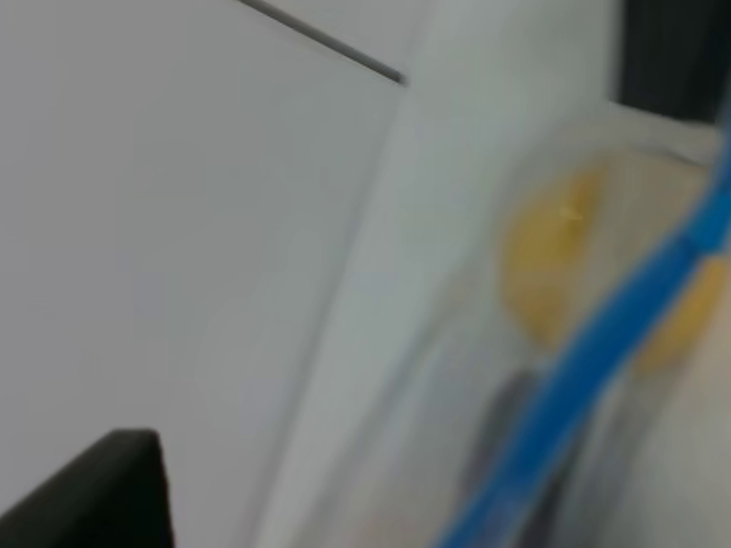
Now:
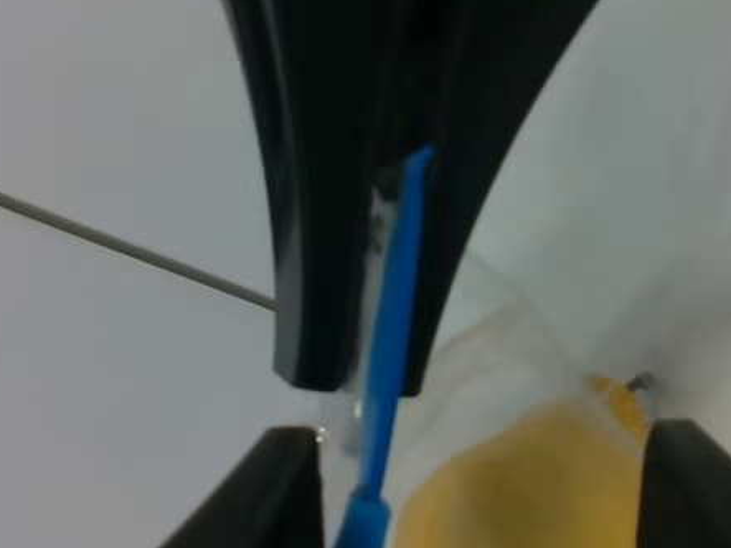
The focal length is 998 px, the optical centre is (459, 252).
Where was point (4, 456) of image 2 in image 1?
[87, 71]
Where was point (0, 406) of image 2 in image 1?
[76, 22]
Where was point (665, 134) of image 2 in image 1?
out of view
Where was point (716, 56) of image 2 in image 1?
out of view
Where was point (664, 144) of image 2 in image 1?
out of view
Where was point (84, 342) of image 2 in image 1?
out of view
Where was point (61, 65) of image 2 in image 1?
out of view
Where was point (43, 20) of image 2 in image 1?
out of view
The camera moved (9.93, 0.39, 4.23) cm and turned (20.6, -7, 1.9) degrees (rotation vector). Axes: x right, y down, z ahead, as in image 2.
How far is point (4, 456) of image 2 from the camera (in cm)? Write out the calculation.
In image 1: (87, 71)
Lens distortion: small
Without the rotation = (87, 71) rotated by (-20.6, 7, -1.9) degrees = (221, 444)
Parallax in x = 221 - 4 = 217 px
Pixels from centre = 221 - 459 = -238 px
Depth = (focal length · move right - pixels from centre · move ahead) / parallax = (998 · 9.93 - (-238) · 4.23) / 217 = (9910.14 - (-1006.74)) / 217 = 10916.88 / 217 = 50.3 cm
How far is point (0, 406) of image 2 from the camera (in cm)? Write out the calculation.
In image 1: (76, 22)
Lens distortion: small
Without the rotation = (76, 22) rotated by (-20.6, 7, -1.9) degrees = (215, 398)
Parallax in x = 215 - 0 = 215 px
Pixels from centre = 215 - 459 = -244 px
Depth = (focal length · move right - pixels from centre · move ahead) / parallax = (998 · 9.93 - (-244) · 4.23) / 215 = (9910.14 - (-1032.12)) / 215 = 10942.26 / 215 = 50.9 cm
